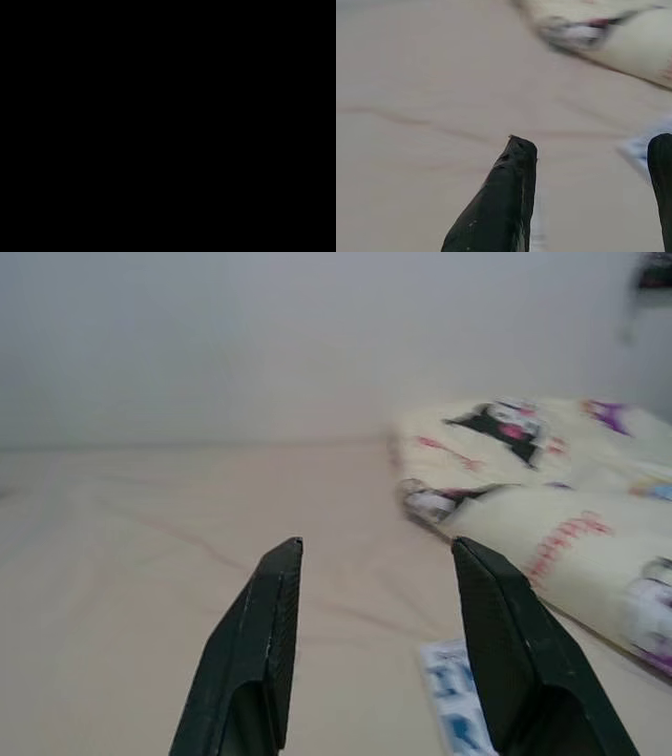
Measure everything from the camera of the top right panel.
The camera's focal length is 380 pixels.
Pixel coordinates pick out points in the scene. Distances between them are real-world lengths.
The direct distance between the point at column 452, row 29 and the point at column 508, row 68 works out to 0.20 metres.
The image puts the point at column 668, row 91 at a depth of 0.74 metres.
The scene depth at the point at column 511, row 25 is 0.92 metres.
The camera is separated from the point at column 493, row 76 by 0.79 metres.
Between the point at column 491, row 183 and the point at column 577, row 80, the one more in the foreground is the point at column 491, row 183.
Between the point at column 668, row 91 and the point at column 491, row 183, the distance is 0.74 metres.
